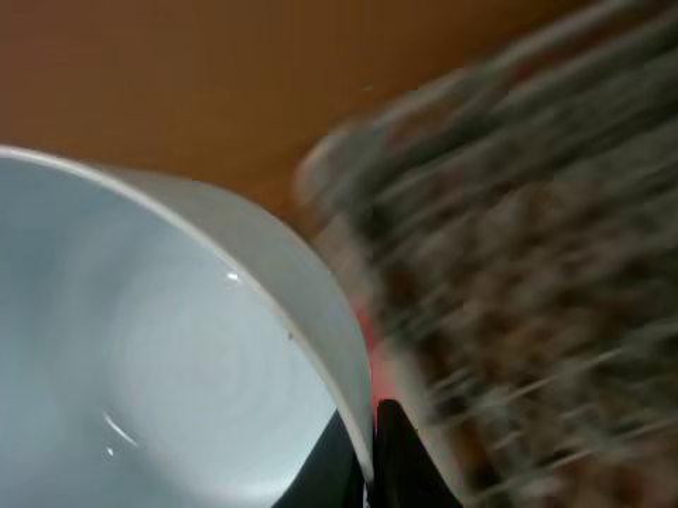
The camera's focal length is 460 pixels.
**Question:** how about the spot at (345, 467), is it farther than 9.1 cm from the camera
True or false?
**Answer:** false

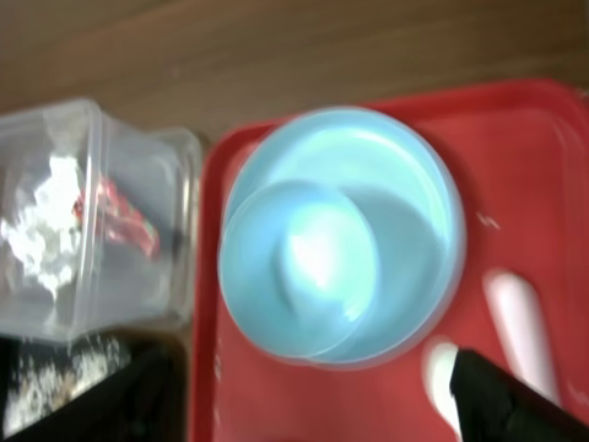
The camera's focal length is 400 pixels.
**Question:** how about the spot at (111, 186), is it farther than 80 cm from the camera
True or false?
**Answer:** false

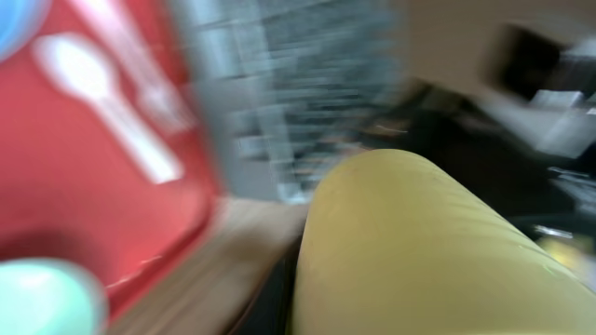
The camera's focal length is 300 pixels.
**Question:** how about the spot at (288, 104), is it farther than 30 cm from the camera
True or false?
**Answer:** true

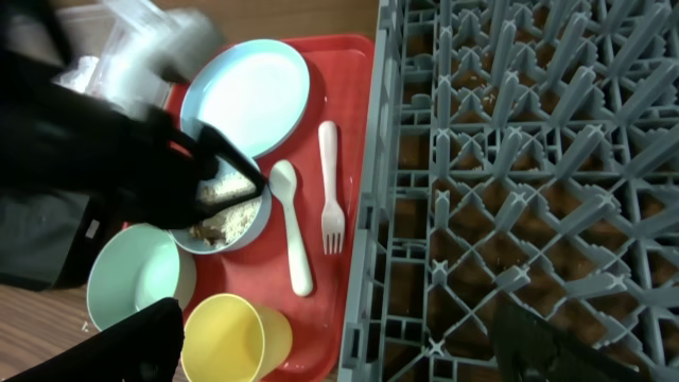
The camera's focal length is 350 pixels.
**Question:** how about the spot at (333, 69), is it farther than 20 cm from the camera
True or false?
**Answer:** true

